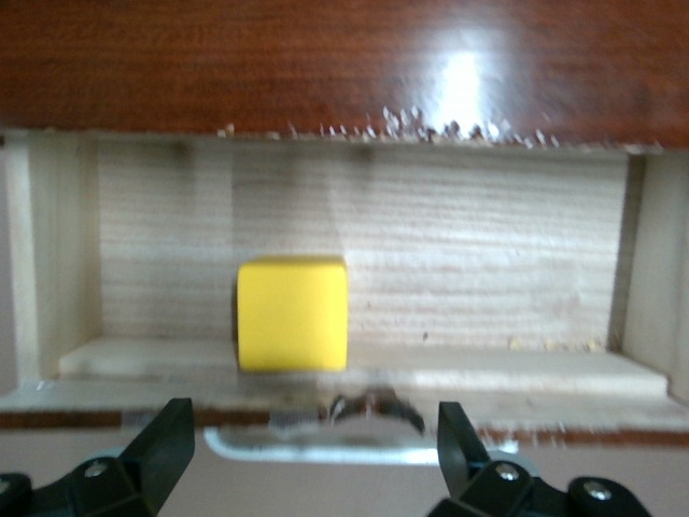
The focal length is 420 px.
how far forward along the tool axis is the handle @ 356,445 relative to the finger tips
I'd say 4.9 centimeters.
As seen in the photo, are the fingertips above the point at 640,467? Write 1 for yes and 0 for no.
1.
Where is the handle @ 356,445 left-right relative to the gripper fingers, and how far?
Close to 1.6 centimeters right.
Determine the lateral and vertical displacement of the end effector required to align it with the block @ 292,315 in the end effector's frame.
Jog 1.4 centimeters left and 3.2 centimeters up.
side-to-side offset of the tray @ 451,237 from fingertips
Just about 7.0 centimeters right.
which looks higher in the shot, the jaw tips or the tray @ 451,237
In the shot, the tray @ 451,237 appears higher than the jaw tips.
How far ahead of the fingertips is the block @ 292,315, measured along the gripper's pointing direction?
About 2.7 centimeters, forward only.
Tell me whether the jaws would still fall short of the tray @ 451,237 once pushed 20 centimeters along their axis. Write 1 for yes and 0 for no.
0
